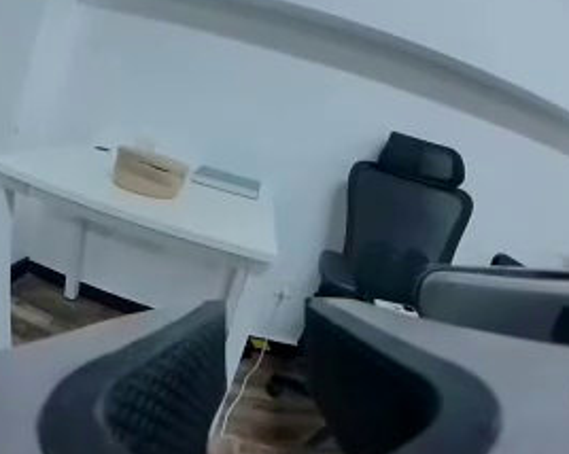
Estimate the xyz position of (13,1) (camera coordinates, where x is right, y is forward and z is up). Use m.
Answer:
(-1.091, 0.803, 0.828)

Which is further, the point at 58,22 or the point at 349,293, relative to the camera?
the point at 58,22

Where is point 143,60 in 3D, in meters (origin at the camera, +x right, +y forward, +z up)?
(-0.572, 1.087, 0.648)

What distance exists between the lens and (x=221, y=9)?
103.7cm

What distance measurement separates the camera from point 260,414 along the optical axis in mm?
1213

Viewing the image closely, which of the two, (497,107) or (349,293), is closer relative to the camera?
(349,293)

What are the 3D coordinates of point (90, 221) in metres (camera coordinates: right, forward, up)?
(-0.854, 1.299, -0.012)

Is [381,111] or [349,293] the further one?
[381,111]

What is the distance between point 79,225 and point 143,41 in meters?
0.851

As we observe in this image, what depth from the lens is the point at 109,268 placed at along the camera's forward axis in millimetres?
1376

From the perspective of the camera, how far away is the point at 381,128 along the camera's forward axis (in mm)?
1229

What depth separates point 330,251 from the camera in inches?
40.08

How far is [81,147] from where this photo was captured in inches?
41.01

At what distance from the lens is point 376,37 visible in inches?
41.14

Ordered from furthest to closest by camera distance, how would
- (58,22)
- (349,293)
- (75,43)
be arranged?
(75,43)
(58,22)
(349,293)

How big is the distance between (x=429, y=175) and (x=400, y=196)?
0.475 ft

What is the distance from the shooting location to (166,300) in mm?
1438

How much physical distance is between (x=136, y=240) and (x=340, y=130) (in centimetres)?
98.2

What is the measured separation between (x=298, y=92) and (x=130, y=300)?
3.921 feet

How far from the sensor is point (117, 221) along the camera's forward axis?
2.298 feet

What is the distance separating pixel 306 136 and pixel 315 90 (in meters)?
0.189

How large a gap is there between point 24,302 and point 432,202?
5.738ft

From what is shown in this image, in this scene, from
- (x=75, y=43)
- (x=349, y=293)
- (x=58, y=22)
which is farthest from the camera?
(x=75, y=43)
